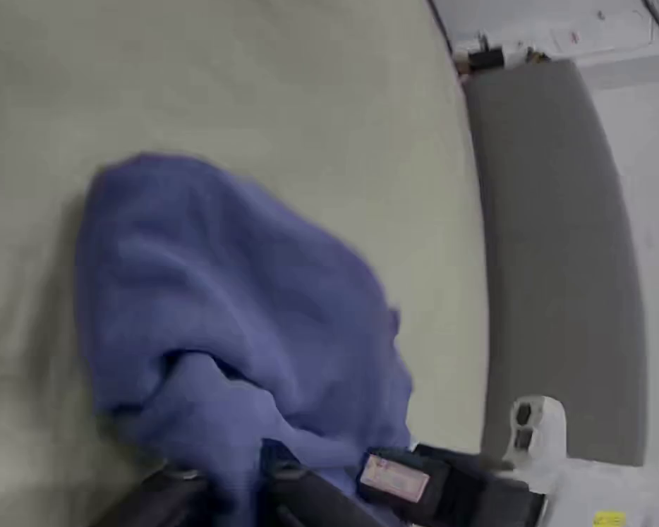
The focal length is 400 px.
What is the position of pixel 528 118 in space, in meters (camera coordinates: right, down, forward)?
(0.750, -0.511, 1.326)

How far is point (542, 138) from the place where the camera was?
127.8 centimetres

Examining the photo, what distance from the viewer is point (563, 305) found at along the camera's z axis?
3.522 feet

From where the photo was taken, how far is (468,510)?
0.659 feet

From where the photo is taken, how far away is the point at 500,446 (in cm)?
100.6

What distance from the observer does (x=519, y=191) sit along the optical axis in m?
1.26

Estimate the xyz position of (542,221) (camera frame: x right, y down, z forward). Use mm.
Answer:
(687, -131, 1188)

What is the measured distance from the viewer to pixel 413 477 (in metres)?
0.22

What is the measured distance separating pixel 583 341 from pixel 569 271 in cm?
20.7

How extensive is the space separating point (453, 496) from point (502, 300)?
3.465 feet

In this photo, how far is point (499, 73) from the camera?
4.736 ft

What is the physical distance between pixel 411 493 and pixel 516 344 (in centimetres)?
101.7

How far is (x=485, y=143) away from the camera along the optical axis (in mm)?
1378

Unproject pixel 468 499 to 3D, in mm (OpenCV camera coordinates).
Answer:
(89, 135, 205)

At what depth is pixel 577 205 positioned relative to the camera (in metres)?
1.15
